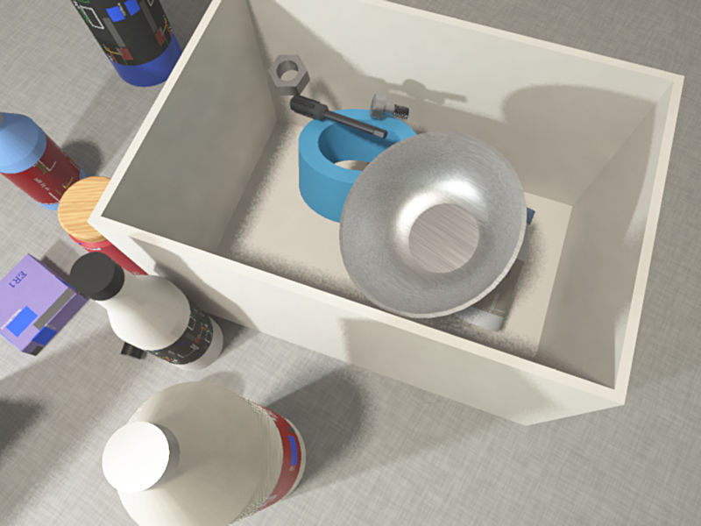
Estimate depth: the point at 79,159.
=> 0.660 meters.
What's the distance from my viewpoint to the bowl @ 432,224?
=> 0.444 meters.
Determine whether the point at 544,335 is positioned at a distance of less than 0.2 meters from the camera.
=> Nope.
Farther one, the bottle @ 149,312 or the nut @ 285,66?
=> The nut.
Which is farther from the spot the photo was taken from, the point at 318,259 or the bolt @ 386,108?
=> The point at 318,259.
